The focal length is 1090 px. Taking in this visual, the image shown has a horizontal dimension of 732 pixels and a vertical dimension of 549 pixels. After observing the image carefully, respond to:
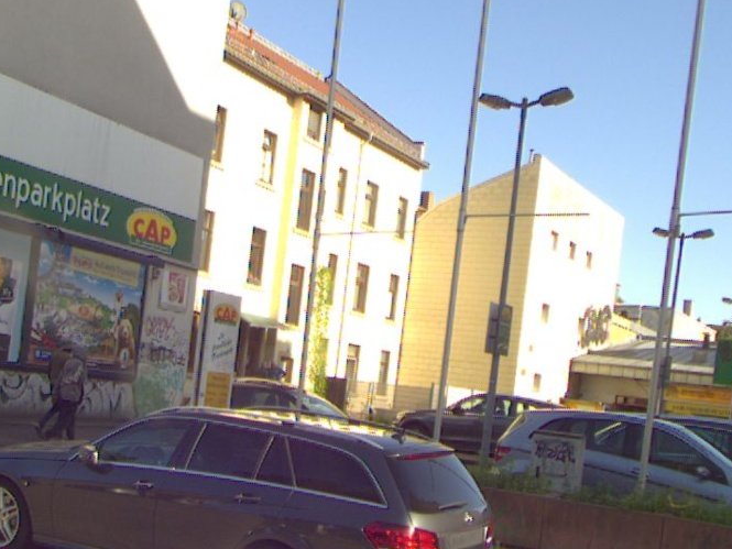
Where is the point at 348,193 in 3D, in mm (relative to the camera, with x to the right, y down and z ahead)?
(-784, -3166, 45879)

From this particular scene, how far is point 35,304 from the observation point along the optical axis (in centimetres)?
2225

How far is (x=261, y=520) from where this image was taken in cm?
777

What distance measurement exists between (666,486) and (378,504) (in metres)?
7.12

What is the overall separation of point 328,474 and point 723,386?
154 feet

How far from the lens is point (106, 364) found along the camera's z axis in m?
24.4

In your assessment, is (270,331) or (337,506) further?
(270,331)

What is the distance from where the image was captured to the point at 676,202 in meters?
12.1

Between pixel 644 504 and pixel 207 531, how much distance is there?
16.7 ft

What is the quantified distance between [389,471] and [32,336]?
16.1 metres

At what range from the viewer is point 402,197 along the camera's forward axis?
50.4m

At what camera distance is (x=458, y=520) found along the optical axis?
764cm

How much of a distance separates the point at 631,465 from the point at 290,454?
7110mm

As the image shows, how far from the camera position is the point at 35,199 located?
876 inches

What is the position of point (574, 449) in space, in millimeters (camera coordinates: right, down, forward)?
(2486, 2040, 13164)

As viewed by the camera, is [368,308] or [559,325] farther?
[559,325]

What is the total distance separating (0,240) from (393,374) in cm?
3097

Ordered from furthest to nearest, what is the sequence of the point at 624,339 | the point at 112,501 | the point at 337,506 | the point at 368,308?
the point at 624,339 → the point at 368,308 → the point at 112,501 → the point at 337,506

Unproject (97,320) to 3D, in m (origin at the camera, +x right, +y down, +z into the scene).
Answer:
(-6.04, 1.00, 24.06)

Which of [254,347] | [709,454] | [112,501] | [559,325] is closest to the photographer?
[112,501]

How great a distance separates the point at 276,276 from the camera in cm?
4077

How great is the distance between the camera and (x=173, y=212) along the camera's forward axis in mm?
26620
